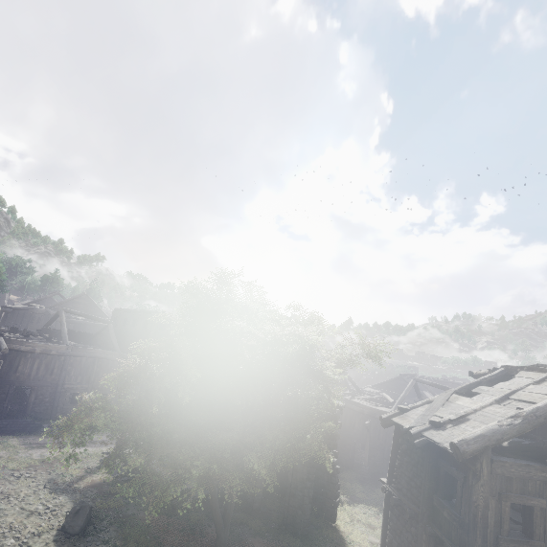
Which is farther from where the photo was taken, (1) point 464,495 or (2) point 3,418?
(2) point 3,418

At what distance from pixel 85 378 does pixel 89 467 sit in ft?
37.2

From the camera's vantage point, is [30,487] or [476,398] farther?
[30,487]

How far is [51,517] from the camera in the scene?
11767 mm

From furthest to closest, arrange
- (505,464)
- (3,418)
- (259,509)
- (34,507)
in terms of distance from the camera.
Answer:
(3,418) → (259,509) → (34,507) → (505,464)

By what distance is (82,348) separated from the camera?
26.3m

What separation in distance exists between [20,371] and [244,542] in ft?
68.7

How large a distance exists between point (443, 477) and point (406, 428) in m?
1.92

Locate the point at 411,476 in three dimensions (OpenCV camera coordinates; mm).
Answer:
(5464, 8137, 12076)

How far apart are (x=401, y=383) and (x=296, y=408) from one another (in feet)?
118

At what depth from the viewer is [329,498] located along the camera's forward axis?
57.6ft

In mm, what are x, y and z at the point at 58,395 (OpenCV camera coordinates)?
(-17679, 10125, 24454)

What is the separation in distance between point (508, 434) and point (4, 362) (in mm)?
29996

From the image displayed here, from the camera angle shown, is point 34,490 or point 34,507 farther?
point 34,490

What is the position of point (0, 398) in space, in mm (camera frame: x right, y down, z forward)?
(-20056, 9312, 21699)

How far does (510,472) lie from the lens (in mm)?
9049

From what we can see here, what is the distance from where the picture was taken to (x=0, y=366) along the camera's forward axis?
20.3 m

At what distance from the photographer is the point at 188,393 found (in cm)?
1073

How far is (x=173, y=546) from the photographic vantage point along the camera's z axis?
11.9 meters

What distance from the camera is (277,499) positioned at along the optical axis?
60.3ft

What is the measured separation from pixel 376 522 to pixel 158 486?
51.8ft

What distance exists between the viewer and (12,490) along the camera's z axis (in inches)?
510

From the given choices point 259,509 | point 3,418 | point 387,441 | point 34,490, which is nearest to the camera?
point 34,490
